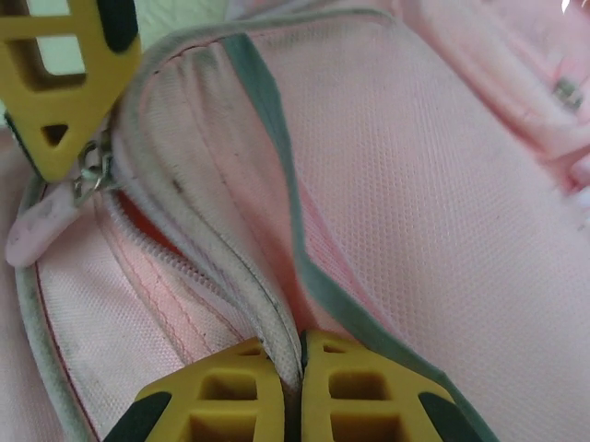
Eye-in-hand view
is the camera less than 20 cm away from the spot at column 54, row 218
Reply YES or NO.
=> YES
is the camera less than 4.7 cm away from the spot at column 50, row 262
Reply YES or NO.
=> NO
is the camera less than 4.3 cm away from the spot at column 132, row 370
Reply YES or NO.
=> NO
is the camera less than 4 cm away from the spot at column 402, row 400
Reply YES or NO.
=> NO
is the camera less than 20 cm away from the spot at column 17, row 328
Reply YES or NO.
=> YES
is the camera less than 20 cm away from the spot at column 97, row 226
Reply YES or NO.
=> YES
